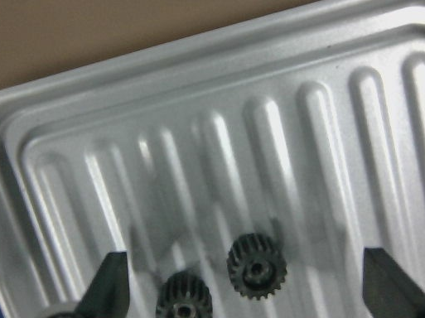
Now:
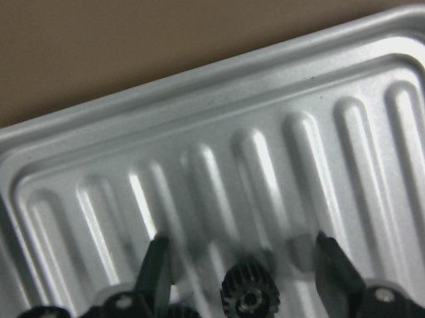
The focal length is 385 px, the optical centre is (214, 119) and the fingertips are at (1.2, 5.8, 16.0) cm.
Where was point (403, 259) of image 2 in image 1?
[411, 234]
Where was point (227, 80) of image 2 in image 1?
[241, 46]
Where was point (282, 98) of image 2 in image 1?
[297, 67]
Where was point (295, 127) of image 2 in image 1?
[309, 97]
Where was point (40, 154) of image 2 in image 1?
[48, 116]
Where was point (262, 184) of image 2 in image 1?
[272, 154]
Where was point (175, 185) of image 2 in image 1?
[184, 153]
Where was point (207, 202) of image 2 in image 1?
[216, 170]
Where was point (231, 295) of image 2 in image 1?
[237, 263]
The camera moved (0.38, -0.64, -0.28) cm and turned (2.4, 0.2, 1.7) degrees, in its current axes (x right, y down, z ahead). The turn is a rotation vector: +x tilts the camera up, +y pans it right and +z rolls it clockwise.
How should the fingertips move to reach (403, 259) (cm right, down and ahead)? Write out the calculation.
In image 1: (411, 234)
Lens distortion: small
Corrected for the turn = (411, 234) rotated by (-2.4, -0.2, -1.7) degrees = (415, 246)
Parallax in y = 246 − 259 = -13 px
Pixels from centre = 246 − 119 = 127 px
Depth = (focal length × move down − pixels from centre × move ahead) / parallax = (385 × (-0.64) − 127 × (-0.28)) / (-13) = (-246.4 − (-35.56)) / (-13) = -210.84 / (-13) = 16.2 cm
Right of the camera = (x − centre x) × depth / focal length = (403 − 214) × 16.2 / 385 = 8.0 cm
Down from the camera = (y − centre y) × depth / focal length = (259 − 119) × 16.2 / 385 = 5.9 cm
Offset = (right, down, depth) − fingertips = (8.0, 5.9, 16.2) − (1.2, 5.8, 16.0) = (6.8, 0.1, 0.2) cm
Would the fingertips close on that exact spot? no
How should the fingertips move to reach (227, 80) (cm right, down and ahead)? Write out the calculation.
In image 1: (241, 46)
Lens distortion: small
Corrected for the turn = (241, 46) rotated by (-2.4, -0.2, -1.7) degrees = (238, 62)
Parallax in y = 62 − 80 = -18 px
Pixels from centre = 62 − 119 = -57 px
Depth = (focal length × move down − pixels from centre × move ahead) / parallax = (385 × (-0.64) − (-57) × (-0.28)) / (-18) = (-246.4 − 15.96) / (-18) = -262.36 / (-18) = 14.6 cm
Right of the camera = (x − centre x) × depth / focal length = (227 − 214) × 14.6 / 385 = 0.5 cm
Down from the camera = (y − centre y) × depth / focal length = (80 − 119) × 14.6 / 385 = -1.5 cm
Offset = (right, down, depth) − fingertips = (0.5, -1.5, 14.6) − (1.2, 5.8, 16.0) = (-0.7, -7.3, -1.4) cm
Would the fingertips close on that exact spot? no
